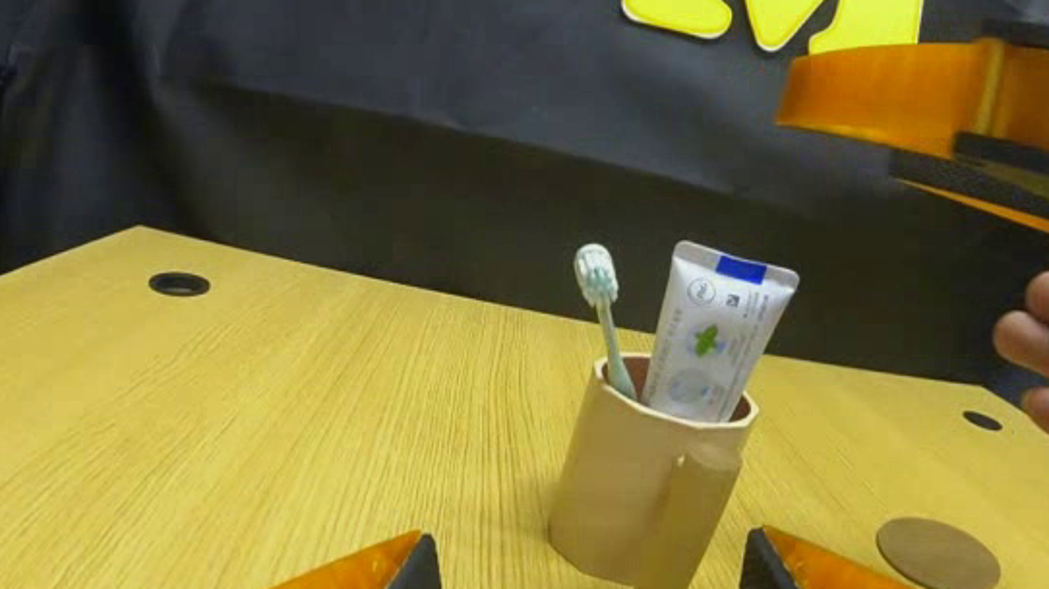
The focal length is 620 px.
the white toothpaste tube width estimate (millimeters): 39
